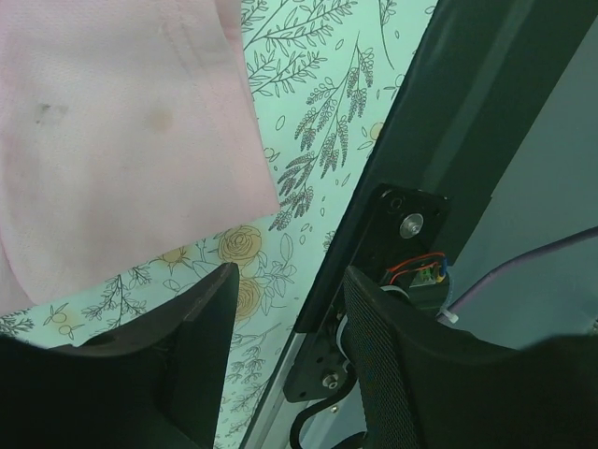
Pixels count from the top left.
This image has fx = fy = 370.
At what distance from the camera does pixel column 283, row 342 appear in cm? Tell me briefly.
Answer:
Close to 27.2 centimeters.
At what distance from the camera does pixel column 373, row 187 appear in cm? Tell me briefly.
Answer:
Close to 23.4 centimeters.
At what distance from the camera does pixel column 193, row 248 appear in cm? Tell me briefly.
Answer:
Close to 20.3 centimeters.
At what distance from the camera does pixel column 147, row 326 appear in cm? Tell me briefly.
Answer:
Close to 8.3 centimeters.
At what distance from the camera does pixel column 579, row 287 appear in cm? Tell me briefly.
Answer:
Close to 44.8 centimeters.
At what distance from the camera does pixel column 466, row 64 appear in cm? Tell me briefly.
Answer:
Close to 21.4 centimeters.
